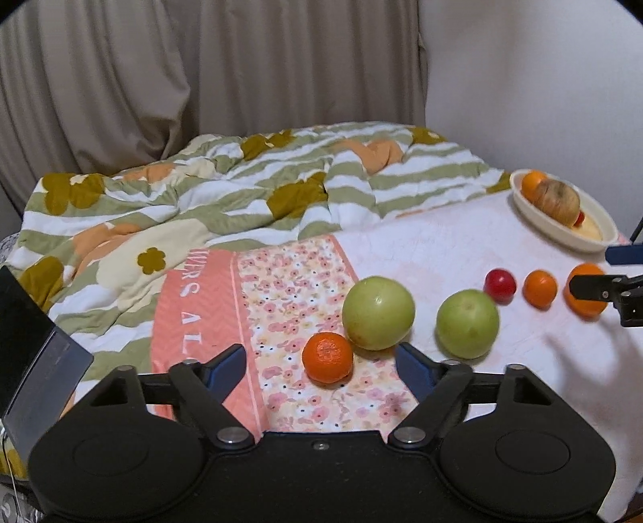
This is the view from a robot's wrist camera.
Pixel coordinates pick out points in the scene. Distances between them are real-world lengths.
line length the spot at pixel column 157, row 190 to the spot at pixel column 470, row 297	34.6 inches.
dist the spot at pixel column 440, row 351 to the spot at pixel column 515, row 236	8.4 inches.
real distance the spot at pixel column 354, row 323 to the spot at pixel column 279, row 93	51.7 inches.
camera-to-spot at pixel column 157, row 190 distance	30.6 inches.
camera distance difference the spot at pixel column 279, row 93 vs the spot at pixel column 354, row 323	37.6 inches.
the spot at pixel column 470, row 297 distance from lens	7.9 inches.
